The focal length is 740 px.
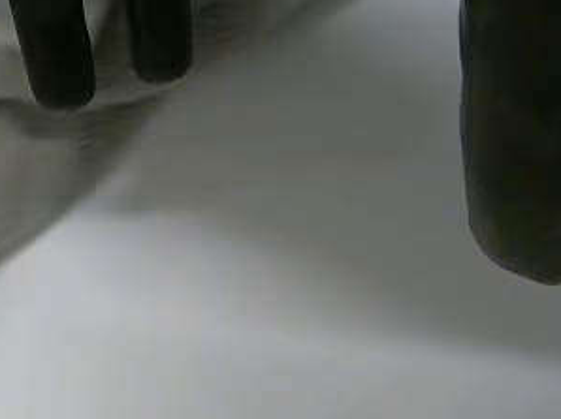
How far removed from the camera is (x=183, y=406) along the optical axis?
225 mm

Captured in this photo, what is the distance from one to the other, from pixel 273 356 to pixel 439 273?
5.2 centimetres

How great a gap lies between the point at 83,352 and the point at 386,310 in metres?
0.109

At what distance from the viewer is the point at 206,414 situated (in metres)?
0.221

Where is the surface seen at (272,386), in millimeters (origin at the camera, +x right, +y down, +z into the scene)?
(-3, 51, 212)

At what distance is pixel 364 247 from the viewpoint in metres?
0.208

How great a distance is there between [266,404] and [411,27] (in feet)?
0.368

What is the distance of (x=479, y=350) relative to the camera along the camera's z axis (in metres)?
0.191

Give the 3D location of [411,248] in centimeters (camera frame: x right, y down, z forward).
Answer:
(3.3, 1.1, 20.2)

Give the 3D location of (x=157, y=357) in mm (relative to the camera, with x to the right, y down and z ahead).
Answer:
(-40, 48, 233)

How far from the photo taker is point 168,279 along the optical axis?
0.773 ft

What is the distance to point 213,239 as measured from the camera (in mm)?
229

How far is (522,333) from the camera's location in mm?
188

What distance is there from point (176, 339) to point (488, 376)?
9.3cm

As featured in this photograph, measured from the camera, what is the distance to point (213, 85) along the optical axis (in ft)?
0.777

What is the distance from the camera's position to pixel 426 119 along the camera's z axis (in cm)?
20.5

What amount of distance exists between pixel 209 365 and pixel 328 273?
0.047 m
